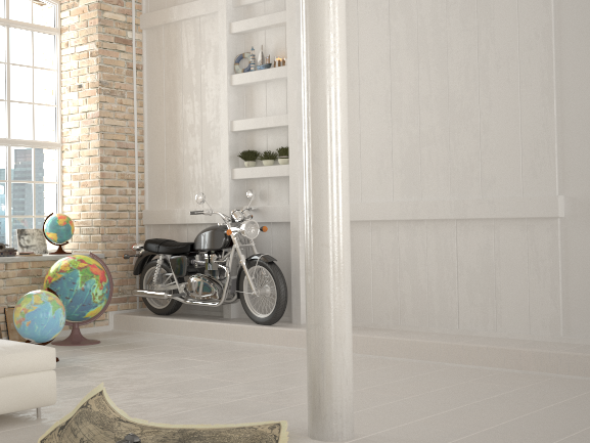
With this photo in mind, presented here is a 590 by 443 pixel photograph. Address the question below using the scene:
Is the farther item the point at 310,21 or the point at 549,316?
the point at 549,316

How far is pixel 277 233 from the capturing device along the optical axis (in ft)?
30.2

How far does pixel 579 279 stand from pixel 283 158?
9.66ft

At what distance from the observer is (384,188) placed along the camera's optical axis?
8.48 metres

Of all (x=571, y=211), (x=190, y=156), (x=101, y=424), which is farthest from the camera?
(x=190, y=156)

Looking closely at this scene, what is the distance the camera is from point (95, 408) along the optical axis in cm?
482

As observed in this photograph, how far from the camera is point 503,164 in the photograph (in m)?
7.83

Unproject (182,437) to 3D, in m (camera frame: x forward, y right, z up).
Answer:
(4.81, -0.59, -1.14)

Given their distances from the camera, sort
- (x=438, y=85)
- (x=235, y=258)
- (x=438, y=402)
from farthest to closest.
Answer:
1. (x=235, y=258)
2. (x=438, y=85)
3. (x=438, y=402)

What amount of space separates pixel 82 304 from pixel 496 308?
3.68m

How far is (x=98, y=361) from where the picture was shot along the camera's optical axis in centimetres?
751

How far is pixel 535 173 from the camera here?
7680 millimetres

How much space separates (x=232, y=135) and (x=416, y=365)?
3.23m

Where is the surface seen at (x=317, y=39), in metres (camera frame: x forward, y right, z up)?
(4.82, 0.11, 0.95)

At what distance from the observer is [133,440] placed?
14.1 feet

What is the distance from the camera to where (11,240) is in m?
9.56

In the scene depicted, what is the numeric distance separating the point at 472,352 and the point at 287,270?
232 cm

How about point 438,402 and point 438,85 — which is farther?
point 438,85

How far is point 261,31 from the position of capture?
30.5 ft

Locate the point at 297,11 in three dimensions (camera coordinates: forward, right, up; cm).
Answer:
(887, 1, 202)

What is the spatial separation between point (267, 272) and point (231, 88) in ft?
6.53

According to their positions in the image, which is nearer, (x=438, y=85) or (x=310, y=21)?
(x=310, y=21)

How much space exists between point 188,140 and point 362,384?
13.9ft
